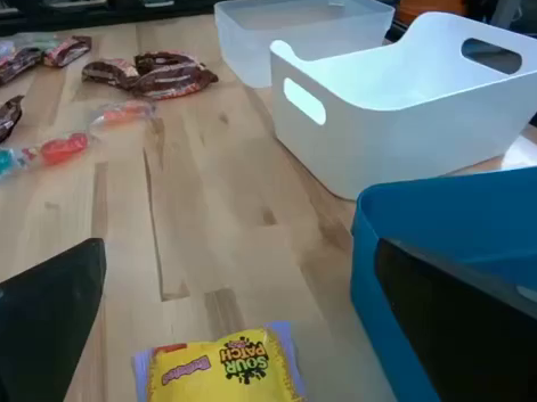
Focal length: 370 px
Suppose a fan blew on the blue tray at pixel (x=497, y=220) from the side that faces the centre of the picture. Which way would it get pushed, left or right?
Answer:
Right
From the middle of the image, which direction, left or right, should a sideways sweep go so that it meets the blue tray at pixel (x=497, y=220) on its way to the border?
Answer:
Right
